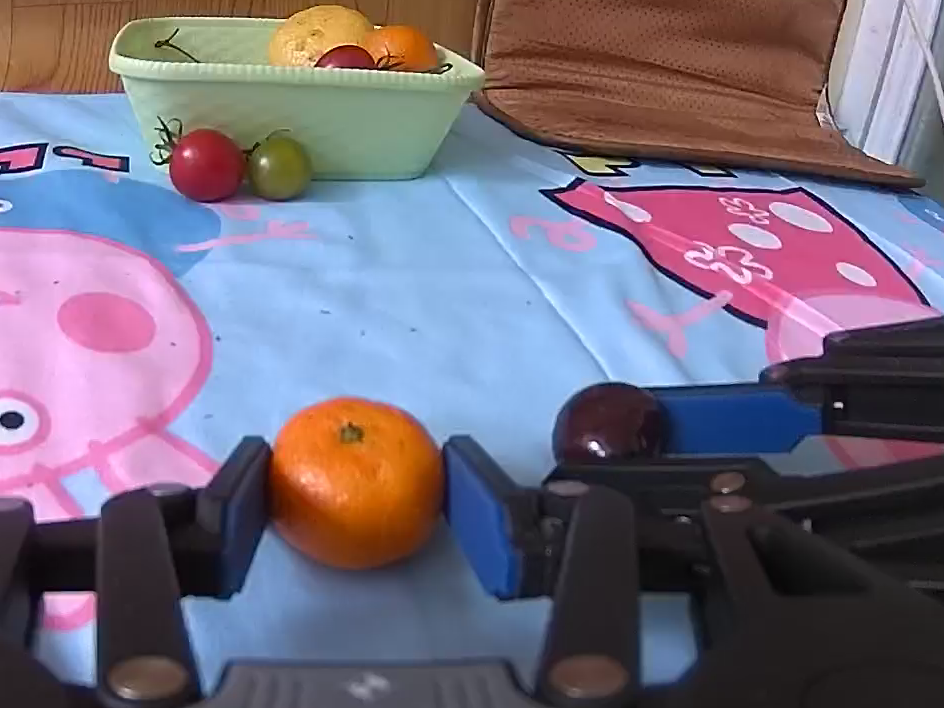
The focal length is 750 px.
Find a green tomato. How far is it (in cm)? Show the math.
Pixel: (279, 165)
Endpoints: (271, 135), (287, 199)
Apparent size = sqrt((287 - 271)**2 + (199 - 135)**2) = 66 px
Actual size ~ 2.8 cm
Depth = focal length * actual size / apparent size = 750 * 2.8 / 66 = 31.8 cm
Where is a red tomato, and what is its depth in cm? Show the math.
Pixel: (207, 165)
Endpoints: (170, 156), (244, 174)
Apparent size = sqrt((244 - 170)**2 + (174 - 156)**2) = 76 px
Actual size ~ 3.2 cm
Depth = focal length * actual size / apparent size = 750 * 3.2 / 76 = 31.6 cm
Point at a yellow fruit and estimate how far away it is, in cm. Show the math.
Pixel: (312, 29)
Endpoints: (268, 57), (358, 13)
Apparent size = sqrt((358 - 268)**2 + (57 - 13)**2) = 100 px
Actual size ~ 5.7 cm
Depth = focal length * actual size / apparent size = 750 * 5.7 / 100 = 42.8 cm
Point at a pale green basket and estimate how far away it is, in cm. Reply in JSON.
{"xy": [362, 124], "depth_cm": 32.1}
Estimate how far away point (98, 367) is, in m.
0.200
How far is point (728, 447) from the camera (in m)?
0.172
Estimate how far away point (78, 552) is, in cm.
9.0
